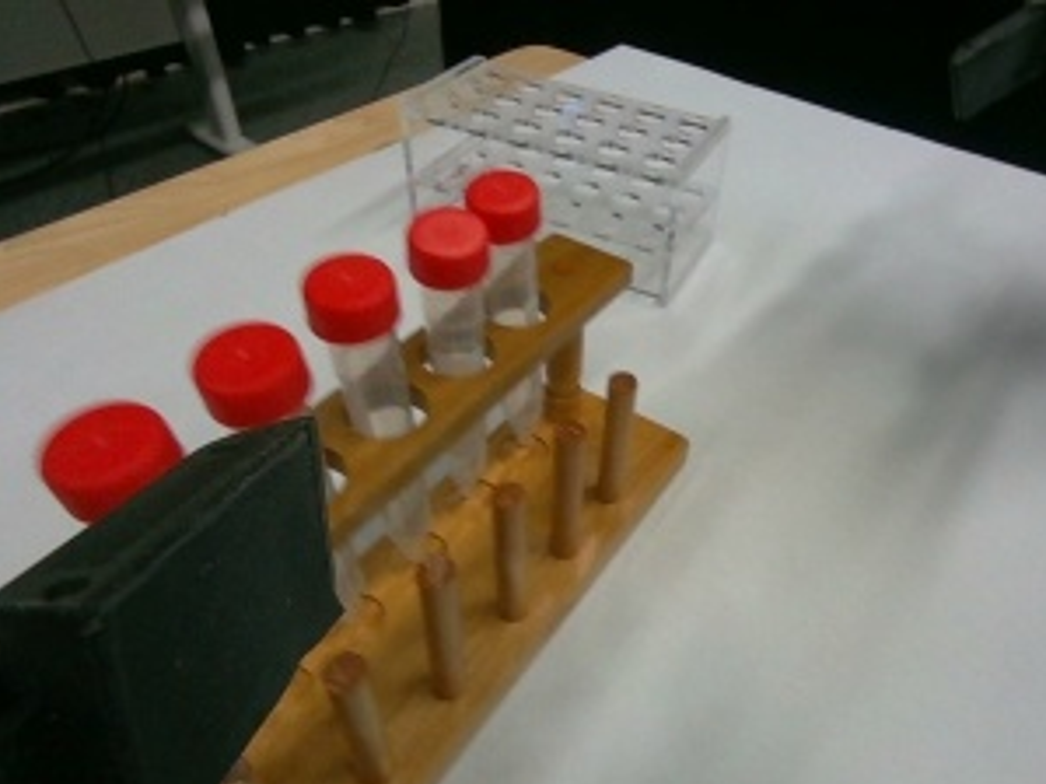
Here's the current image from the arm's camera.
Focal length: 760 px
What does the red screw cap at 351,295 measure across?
roughly 1.9 cm
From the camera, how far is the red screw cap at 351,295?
roughly 16.6 cm
